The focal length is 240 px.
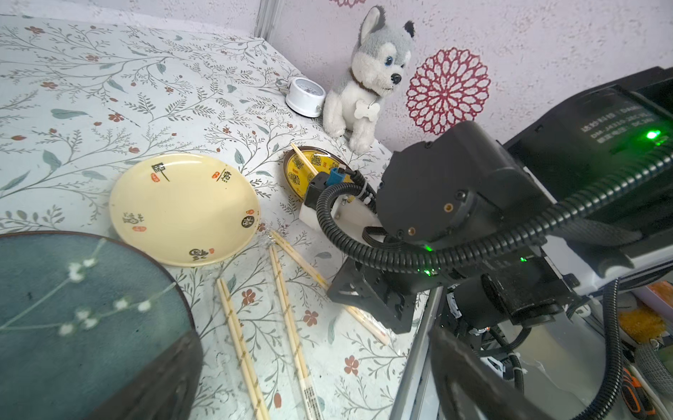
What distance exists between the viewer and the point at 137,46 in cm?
40.1

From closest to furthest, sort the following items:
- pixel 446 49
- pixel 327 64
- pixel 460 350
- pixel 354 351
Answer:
pixel 460 350 < pixel 354 351 < pixel 446 49 < pixel 327 64

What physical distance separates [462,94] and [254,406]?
64.0cm

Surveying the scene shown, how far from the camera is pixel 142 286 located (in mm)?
189

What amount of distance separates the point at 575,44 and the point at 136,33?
0.793 metres

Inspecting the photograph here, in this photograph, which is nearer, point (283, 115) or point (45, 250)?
point (45, 250)

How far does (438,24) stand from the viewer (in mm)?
530

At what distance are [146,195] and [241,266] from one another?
123 mm

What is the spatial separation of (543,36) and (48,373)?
2.498ft

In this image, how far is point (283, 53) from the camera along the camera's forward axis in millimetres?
753

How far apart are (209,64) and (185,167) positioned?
30.2cm

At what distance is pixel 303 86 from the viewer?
0.540 meters

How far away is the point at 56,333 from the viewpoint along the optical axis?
0.159 meters

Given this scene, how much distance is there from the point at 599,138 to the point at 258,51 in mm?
702

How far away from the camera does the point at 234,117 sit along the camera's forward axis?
411mm

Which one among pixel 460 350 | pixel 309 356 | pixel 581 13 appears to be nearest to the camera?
pixel 460 350

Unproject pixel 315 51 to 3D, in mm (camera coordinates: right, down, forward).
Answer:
(-66, -440, 701)

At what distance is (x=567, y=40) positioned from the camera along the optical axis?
1.468 feet

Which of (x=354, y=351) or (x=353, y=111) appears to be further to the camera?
(x=353, y=111)

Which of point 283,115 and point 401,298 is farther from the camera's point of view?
point 283,115

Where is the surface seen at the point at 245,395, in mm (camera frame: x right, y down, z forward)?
(-77, 146, 200)

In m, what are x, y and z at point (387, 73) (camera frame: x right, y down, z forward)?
(0.092, -0.241, 0.453)

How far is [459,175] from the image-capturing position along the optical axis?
127 mm
